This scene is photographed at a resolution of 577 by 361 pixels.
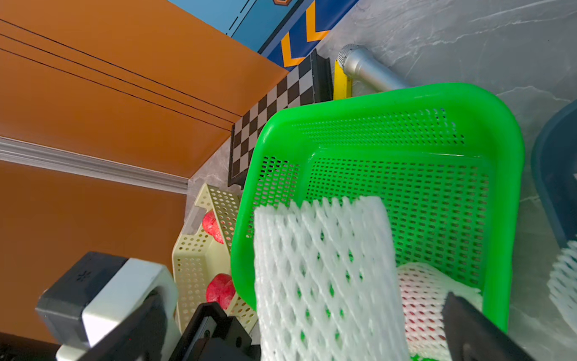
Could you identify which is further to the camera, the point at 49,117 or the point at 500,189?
the point at 49,117

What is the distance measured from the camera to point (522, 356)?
68 mm

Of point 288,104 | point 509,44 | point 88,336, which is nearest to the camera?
point 88,336

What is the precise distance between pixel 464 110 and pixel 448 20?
0.195m

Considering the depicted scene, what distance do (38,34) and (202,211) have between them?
45.8cm

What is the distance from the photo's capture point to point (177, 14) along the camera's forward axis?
53.2 cm

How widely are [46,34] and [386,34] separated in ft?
2.078

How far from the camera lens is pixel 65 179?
35.01 inches

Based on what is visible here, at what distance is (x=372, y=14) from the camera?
465 millimetres

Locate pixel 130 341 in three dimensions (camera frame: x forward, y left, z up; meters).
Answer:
(0.085, 0.043, -0.040)

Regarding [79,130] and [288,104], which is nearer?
[288,104]

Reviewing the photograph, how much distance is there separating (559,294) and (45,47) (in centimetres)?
82.4

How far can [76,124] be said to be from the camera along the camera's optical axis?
30.79 inches

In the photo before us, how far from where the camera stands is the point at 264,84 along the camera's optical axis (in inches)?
27.68

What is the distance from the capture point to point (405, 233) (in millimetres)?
344

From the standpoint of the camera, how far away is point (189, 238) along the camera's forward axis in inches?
29.05

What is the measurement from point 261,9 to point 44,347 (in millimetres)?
538

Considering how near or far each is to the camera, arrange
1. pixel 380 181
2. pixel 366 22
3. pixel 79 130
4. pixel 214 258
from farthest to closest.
pixel 79 130 → pixel 214 258 → pixel 366 22 → pixel 380 181

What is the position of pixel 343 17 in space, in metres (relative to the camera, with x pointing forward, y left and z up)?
(0.553, -0.115, 0.315)

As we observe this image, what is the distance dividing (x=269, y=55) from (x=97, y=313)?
1.940ft

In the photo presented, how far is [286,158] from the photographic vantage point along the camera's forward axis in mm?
503

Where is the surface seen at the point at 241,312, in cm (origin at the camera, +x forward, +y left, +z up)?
(50.8, 7.7, -20.5)
